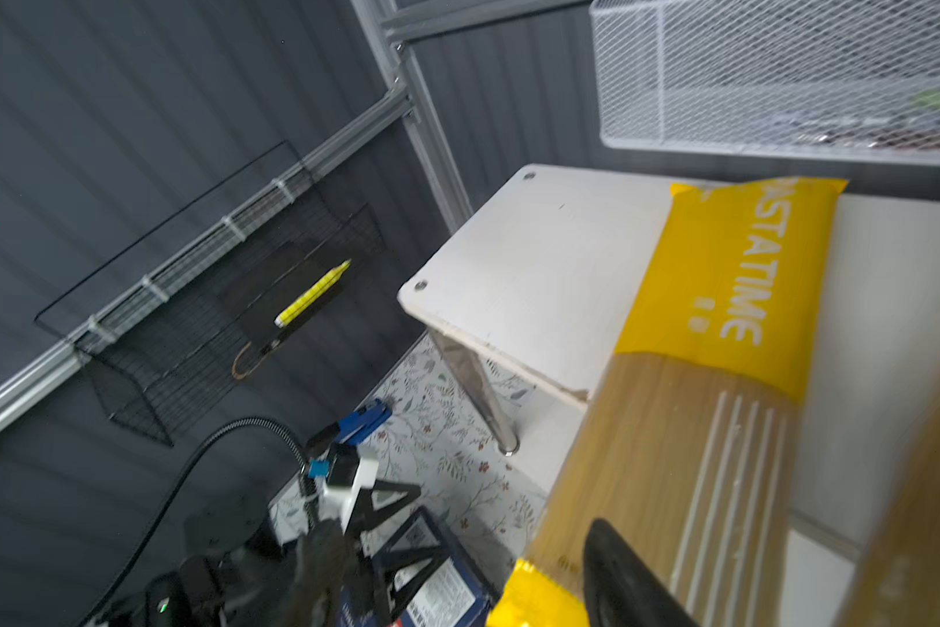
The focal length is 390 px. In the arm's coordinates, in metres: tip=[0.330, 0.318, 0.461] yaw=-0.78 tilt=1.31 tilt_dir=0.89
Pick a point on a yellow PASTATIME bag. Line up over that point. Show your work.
Yellow PASTATIME bag: pixel (728, 294)
Spot straight below the gripper: (530, 618)
Offset right in the image ≈ 0.119 m
Offset up in the image ≈ 0.114 m
Image right, in the arm's axes = (cos(yaw), sin(yaw)) = (cos(-0.78), sin(-0.78)) = (0.711, -0.703)
Image up, in the arm's axes = (-sin(yaw), cos(yaw)) = (0.703, 0.711)
Move = offset right × image right + offset up × image up = 0.119 × (0.711, -0.703) + 0.114 × (0.703, 0.711) = (0.165, -0.003) m
Goal = tip + move = (0.330, 0.318) + (0.165, -0.003) = (0.495, 0.315) m
Distance to move = √(0.165² + (-0.003)²) = 0.165 m
Already lined up (within 0.02 m)? 0.165 ≥ 0.02, so no
